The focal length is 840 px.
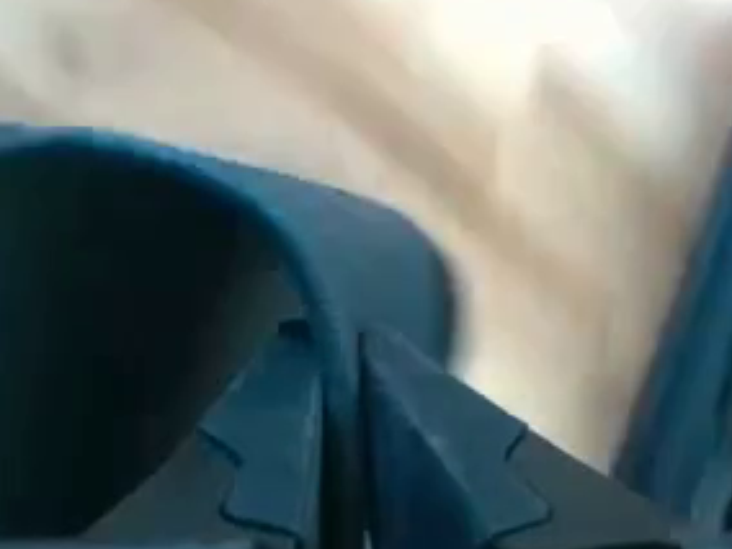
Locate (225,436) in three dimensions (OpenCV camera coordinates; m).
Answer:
(-0.012, 0.014, 0.072)

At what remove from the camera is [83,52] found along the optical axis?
0.156 m

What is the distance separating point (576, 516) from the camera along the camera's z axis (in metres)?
0.064

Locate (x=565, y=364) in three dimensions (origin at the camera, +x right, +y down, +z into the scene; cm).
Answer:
(5.8, 2.6, 25.9)

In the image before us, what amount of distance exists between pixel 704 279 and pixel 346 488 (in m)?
0.230

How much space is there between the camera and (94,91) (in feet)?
0.518

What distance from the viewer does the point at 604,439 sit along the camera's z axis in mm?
275

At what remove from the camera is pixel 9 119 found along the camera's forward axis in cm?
14.9

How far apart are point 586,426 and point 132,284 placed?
0.162 metres

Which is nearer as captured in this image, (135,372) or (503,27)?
(135,372)

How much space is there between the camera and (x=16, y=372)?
0.155m

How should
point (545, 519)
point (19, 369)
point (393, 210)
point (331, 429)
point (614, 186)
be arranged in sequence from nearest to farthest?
point (545, 519) < point (331, 429) < point (19, 369) < point (393, 210) < point (614, 186)

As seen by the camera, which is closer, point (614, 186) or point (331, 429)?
point (331, 429)

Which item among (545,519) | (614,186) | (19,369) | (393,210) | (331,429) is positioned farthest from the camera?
(614,186)

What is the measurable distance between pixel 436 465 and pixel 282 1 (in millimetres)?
135

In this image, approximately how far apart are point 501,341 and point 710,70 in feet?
0.411

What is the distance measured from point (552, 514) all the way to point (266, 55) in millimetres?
139

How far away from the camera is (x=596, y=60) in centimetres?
25.1

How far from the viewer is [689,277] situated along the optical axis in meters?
0.291

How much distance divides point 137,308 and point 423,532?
9.8 cm

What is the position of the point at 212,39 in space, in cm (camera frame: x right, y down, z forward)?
(-3.3, -5.0, 17.3)

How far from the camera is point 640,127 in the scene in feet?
0.880

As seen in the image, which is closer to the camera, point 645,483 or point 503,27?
point 503,27
